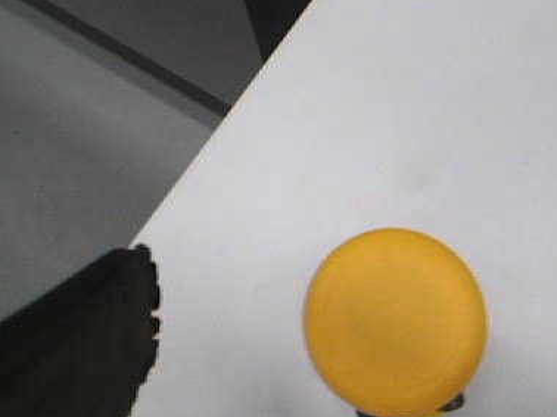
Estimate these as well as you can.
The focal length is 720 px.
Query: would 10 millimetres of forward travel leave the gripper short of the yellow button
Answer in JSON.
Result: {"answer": true}
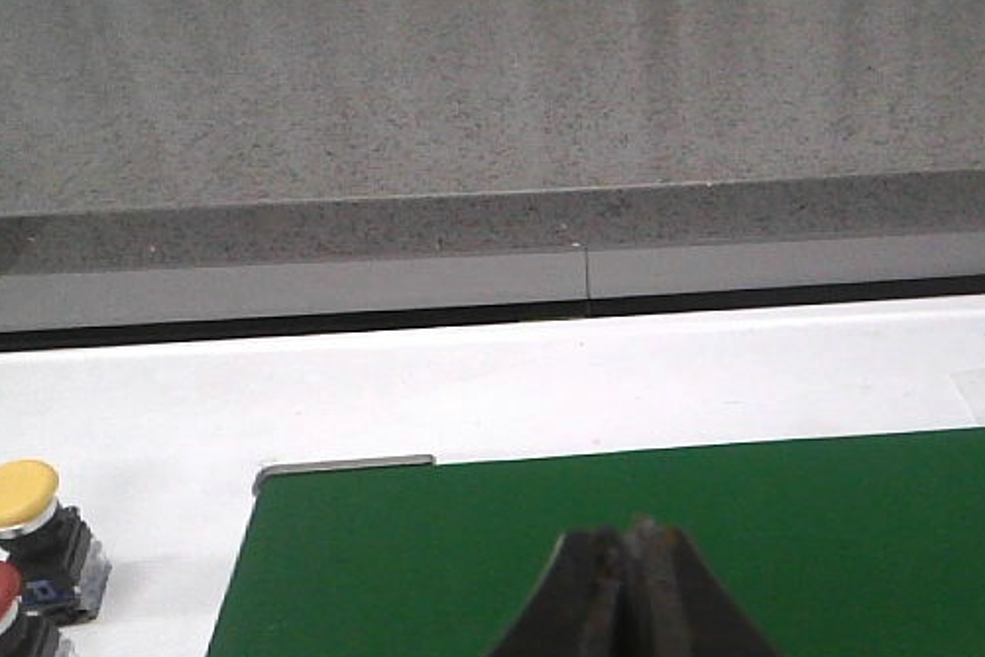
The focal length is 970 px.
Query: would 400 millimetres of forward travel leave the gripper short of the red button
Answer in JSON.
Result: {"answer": false}
